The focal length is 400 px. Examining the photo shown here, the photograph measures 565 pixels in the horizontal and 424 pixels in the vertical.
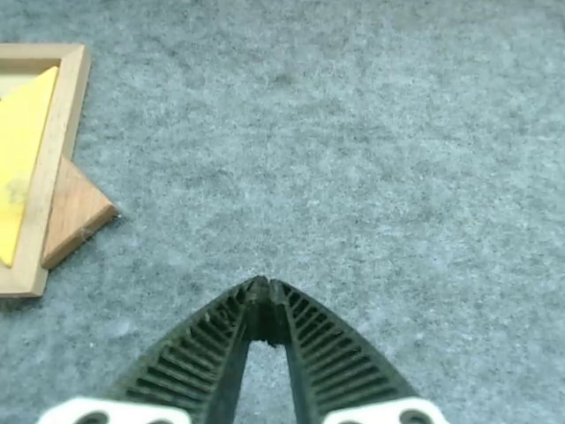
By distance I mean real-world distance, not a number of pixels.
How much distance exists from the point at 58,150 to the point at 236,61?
0.09m

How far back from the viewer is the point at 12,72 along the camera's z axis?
0.632 ft

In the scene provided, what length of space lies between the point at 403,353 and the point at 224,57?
163 millimetres

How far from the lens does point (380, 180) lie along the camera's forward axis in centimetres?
18.2

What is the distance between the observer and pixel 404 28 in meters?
0.22

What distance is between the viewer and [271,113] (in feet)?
0.63

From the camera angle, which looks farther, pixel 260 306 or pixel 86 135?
pixel 86 135

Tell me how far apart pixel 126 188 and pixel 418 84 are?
15.1 cm

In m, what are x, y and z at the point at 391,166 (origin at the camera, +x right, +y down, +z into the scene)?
(0.046, -0.021, 0.185)

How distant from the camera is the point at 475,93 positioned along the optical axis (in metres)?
0.20

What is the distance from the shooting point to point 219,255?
6.50 inches

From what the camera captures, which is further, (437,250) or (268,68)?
(268,68)

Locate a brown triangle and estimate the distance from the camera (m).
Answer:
(76, 213), 0.160 m

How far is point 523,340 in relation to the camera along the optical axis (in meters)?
0.16

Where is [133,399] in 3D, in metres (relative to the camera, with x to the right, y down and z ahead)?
(-0.031, 0.036, 0.078)

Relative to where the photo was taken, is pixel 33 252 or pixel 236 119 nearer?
pixel 33 252

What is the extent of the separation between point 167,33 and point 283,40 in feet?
0.20

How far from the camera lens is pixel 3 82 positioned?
7.51 inches
